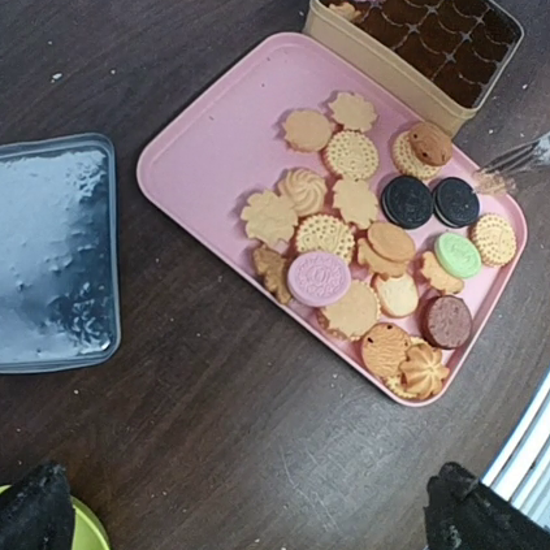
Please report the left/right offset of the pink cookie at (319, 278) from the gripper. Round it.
5cm to the right
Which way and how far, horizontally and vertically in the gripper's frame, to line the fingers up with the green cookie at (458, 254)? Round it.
17cm to the right; 4cm down
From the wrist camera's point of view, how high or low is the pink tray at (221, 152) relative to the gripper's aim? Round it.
3cm up
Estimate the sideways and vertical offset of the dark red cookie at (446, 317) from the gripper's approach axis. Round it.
16cm to the right; 8cm down
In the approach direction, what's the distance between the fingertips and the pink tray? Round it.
about 30cm
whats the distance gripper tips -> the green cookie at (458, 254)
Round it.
about 30cm
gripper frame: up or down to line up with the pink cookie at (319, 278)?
down
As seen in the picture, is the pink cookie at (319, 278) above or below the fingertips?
above
